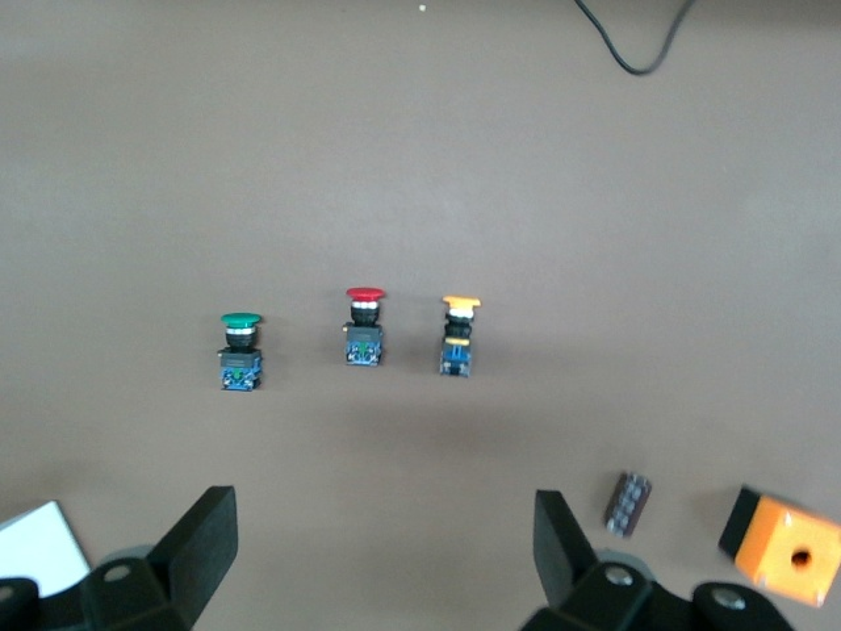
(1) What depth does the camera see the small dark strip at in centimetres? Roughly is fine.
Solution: 53
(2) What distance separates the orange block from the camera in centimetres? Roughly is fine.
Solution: 50
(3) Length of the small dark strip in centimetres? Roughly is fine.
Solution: 7
